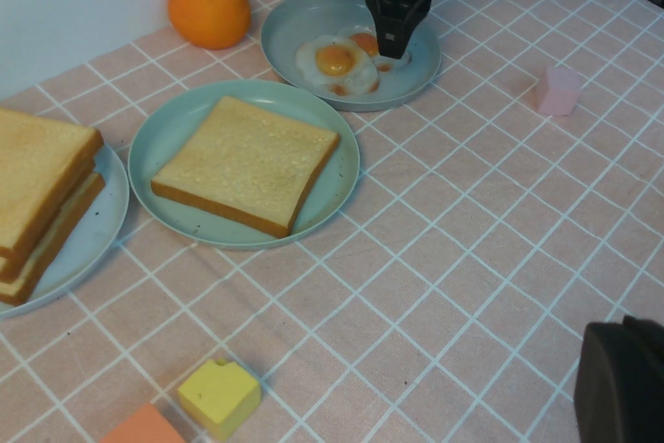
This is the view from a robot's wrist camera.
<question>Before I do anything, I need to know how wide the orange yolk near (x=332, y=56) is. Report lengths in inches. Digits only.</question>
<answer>1.5</answer>
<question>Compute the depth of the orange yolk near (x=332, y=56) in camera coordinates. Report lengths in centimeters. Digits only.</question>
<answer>58.9</answer>
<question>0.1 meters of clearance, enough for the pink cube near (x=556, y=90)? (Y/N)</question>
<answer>Y</answer>
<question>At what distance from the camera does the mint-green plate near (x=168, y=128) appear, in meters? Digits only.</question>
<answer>0.513</answer>
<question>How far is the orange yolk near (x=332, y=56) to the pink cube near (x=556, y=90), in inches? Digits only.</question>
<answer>9.0</answer>
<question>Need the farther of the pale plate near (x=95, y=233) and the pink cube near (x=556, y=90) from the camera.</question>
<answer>pink cube</answer>
